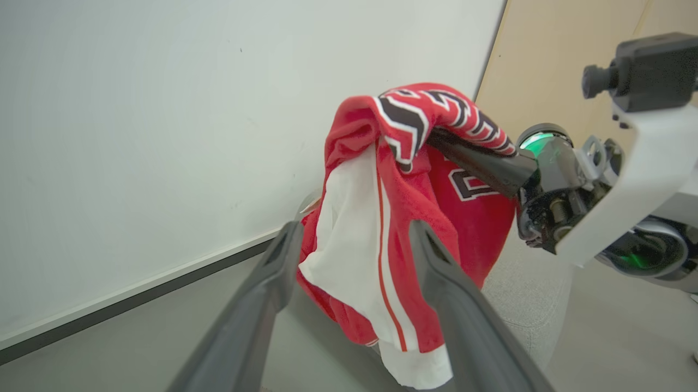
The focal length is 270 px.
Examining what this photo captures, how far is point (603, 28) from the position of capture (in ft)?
3.35

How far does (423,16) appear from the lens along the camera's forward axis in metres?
0.99

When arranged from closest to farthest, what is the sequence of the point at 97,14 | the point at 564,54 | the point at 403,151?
the point at 403,151, the point at 97,14, the point at 564,54

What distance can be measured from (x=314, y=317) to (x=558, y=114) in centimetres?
152.6

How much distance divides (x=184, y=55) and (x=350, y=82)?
49.7 cm

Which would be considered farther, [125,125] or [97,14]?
[125,125]

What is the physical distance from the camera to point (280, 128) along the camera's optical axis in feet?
2.50

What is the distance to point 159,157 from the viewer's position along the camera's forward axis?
571 millimetres

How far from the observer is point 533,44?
125.6 cm

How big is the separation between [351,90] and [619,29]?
1110 millimetres

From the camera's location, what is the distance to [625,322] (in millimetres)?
885

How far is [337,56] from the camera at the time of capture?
0.79m

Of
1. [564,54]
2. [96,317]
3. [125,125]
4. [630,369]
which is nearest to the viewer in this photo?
[125,125]

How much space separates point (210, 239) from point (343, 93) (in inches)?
23.77

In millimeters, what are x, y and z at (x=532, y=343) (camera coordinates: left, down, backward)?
(-272, 205, -390)

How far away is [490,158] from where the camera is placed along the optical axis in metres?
0.17

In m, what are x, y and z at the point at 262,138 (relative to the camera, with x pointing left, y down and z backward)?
(0.245, -0.193, -0.733)

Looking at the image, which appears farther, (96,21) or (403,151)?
(96,21)

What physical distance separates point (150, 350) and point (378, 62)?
1.06 m

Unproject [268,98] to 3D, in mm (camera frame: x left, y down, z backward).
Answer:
(217, -288, -696)

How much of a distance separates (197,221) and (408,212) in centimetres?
70.8

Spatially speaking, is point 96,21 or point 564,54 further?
point 564,54

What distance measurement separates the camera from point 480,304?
0.07 meters
